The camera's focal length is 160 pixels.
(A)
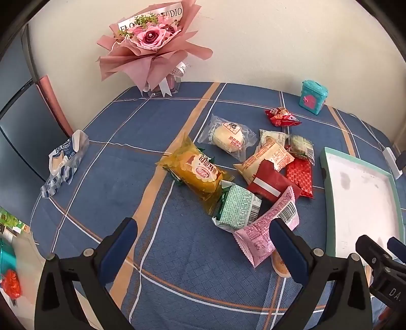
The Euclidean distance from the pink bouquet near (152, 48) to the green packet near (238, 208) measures 39.7 cm.
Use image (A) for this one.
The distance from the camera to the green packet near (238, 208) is 19.8 cm.
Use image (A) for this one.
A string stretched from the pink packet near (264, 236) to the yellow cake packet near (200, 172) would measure 11.4 cm.
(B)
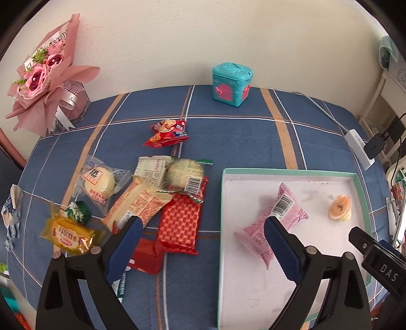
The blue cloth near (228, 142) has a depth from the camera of 27.5 cm.
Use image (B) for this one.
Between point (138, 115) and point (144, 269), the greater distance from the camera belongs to point (138, 115).
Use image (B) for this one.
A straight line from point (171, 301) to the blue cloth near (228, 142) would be 27.1 cm long.
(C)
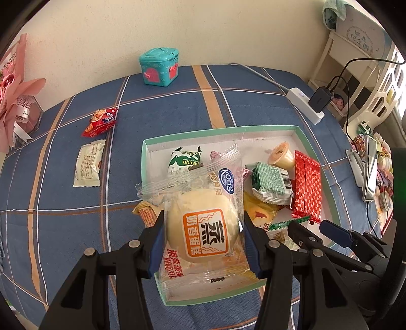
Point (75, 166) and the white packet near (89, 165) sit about 3.5 cm from each other.
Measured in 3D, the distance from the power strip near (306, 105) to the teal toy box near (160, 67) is 36.9 cm.
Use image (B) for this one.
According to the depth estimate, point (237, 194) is 22.6 cm from the camera.
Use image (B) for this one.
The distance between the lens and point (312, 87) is 34.9 cm.
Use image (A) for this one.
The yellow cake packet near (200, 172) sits 20.8 cm from the camera.
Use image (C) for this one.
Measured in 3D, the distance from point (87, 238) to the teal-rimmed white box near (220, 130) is 27.6 cm.
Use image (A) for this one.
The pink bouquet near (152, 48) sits 27.3 cm from the camera.
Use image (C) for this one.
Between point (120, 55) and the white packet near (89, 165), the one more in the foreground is the white packet near (89, 165).
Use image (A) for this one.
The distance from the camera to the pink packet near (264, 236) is 15.5 cm.
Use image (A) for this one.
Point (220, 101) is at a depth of 40.5 cm.
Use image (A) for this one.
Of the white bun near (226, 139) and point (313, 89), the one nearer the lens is the white bun near (226, 139).
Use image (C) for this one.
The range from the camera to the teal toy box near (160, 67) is 27.7 cm.
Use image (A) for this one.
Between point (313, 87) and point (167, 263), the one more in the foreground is point (167, 263).
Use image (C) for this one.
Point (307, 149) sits 24.9 cm from the camera.
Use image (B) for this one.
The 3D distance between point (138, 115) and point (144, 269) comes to 32.4 cm.
